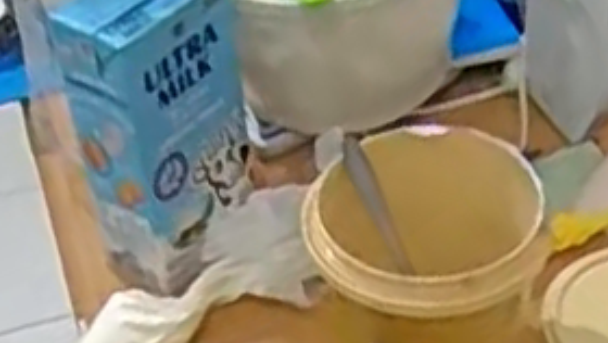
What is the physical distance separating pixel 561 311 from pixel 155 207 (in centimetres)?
25.7

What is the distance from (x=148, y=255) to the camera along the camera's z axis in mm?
812

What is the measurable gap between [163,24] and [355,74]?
0.629 feet

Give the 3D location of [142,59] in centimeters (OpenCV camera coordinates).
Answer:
(-9.2, -6.4, 73.0)

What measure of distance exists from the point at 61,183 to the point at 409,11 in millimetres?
293

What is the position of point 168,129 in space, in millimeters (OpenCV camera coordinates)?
(-82, -26, 772)

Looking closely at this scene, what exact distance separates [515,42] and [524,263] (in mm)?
331

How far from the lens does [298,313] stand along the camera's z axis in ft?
2.465

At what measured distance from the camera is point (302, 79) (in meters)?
0.880

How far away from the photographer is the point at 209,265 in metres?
0.807

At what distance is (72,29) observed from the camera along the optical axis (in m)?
0.716

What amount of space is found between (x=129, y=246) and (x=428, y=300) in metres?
0.231

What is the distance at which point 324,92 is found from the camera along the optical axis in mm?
894

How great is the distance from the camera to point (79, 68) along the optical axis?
75.2cm

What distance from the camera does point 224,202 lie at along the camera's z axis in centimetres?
83.7

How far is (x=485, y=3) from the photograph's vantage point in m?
0.918

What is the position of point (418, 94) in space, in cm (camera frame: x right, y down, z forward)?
(8.3, -5.6, 91.4)
